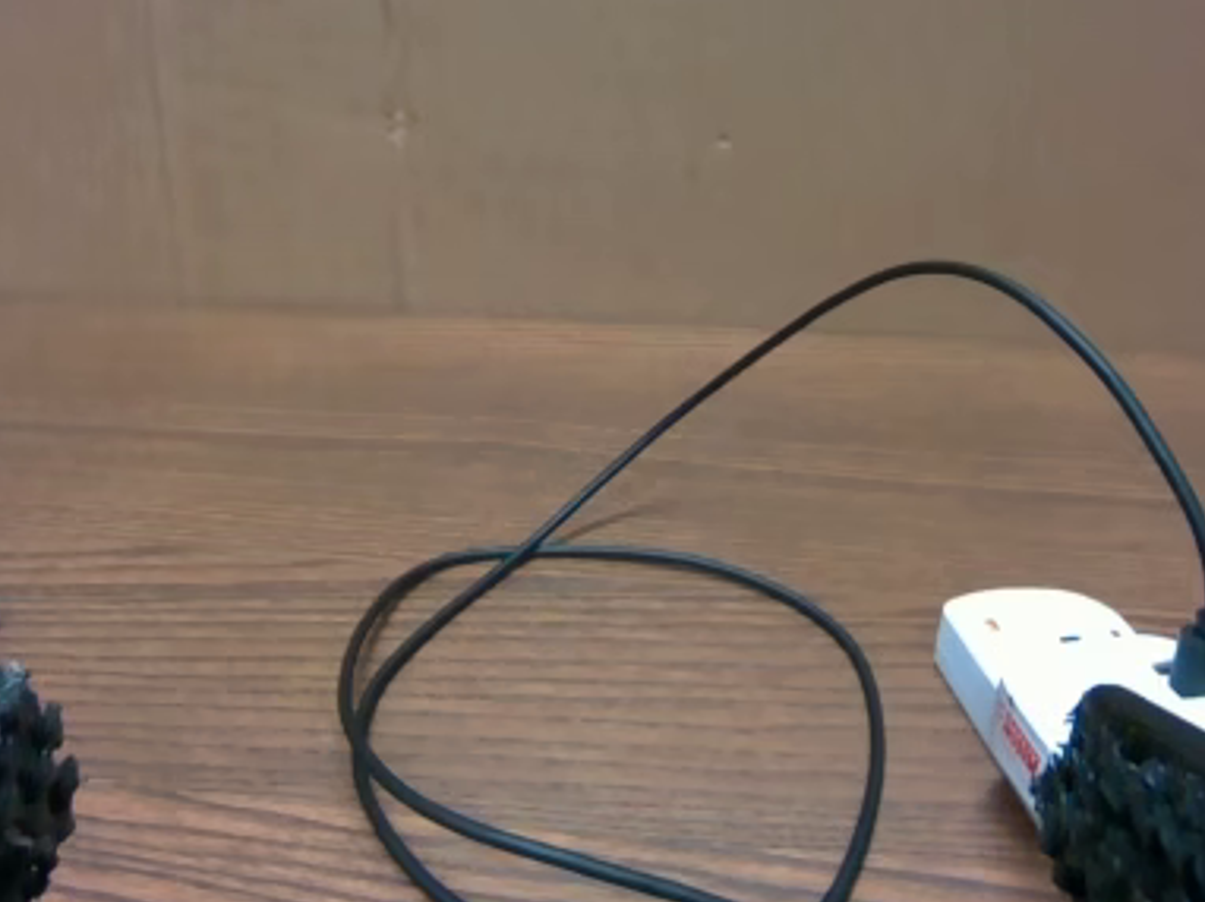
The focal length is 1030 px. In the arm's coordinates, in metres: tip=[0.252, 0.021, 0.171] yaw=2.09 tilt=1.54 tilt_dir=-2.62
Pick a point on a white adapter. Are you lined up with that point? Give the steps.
White adapter: pixel (1039, 644)
Going straight down, the gripper lands: below the picture
Error right in the picture ≈ 0.149 m
Error up in the picture ≈ 0.183 m
Picture right, in the arm's axes = (cos(yaw), sin(yaw)) = (cos(2.09), sin(2.09)) = (-0.496, 0.868)
Picture up, in the arm's axes = (-sin(yaw), cos(yaw)) = (-0.868, -0.496)
Move = error right × picture right + error up × picture up = 0.149 × (-0.496, 0.868) + 0.183 × (-0.868, -0.496) = (-0.233, 0.039) m
New position = tip + move = (0.252, 0.021) + (-0.233, 0.039) = (0.019, 0.060) m
Distance to move = √((-0.233)² + 0.039²) = 0.236 m
Lined up (within 0.02 m)? 0.236 ≥ 0.02, so no
